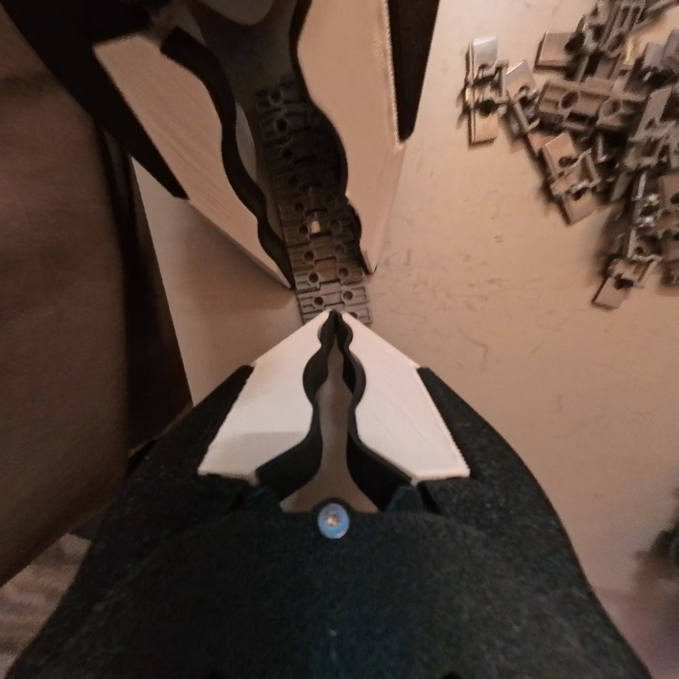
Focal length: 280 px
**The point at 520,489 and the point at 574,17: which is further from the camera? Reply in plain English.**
Checking the point at 520,489 against the point at 574,17, the farther from the camera turns out to be the point at 574,17.

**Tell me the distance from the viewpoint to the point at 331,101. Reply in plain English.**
The camera sees the point at 331,101 at a depth of 0.082 m.

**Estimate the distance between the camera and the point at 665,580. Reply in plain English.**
From the lens, the point at 665,580 is about 0.179 m away.

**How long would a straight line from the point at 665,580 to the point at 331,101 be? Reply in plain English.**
distance from the point at 665,580 to the point at 331,101 is roughly 0.317 m

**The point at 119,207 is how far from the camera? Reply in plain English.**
The point at 119,207 has a depth from the camera of 0.152 m.

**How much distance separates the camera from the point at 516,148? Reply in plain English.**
Measured from the camera, the point at 516,148 is 0.133 m away.

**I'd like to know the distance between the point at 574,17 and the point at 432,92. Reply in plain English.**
The distance of the point at 574,17 from the point at 432,92 is about 0.061 m.

